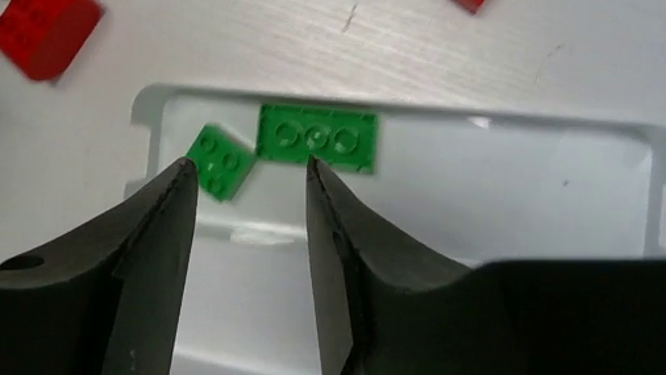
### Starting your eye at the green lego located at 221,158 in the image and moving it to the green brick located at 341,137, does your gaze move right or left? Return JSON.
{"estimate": "right"}

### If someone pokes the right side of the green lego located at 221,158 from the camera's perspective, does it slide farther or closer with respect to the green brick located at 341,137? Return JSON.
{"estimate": "farther"}

